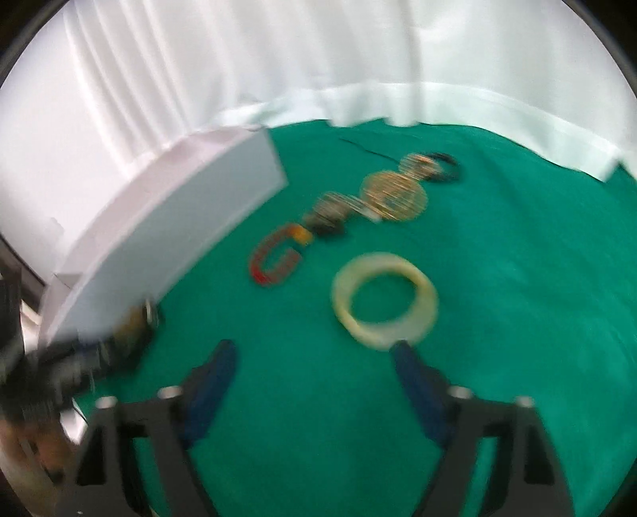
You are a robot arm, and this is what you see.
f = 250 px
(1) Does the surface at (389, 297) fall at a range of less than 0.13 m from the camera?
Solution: No.
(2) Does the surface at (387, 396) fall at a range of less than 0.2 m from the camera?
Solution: Yes.
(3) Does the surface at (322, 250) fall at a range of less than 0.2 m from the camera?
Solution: No.
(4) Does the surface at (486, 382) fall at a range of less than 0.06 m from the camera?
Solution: No.
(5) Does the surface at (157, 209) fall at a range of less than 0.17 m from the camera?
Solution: No.
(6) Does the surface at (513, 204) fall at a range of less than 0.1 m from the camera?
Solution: No.
